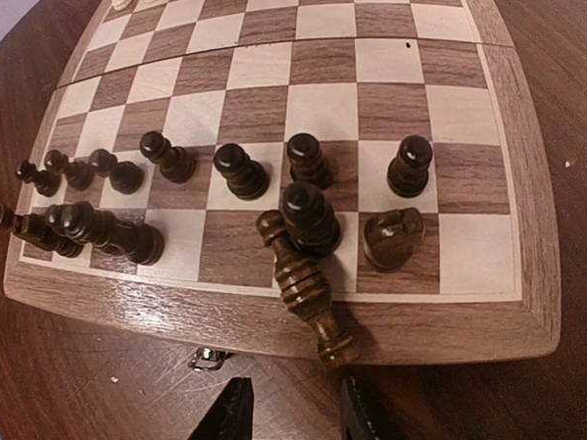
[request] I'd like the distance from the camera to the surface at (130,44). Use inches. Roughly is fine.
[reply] 7 in
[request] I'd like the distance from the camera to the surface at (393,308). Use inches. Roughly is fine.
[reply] 4 in
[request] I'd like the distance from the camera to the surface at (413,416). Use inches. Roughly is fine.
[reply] 5 in
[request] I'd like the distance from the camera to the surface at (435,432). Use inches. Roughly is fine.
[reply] 5 in
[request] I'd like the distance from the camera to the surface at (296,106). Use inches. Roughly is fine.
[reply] 5 in
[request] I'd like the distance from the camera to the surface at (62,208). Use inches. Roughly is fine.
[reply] 4 in
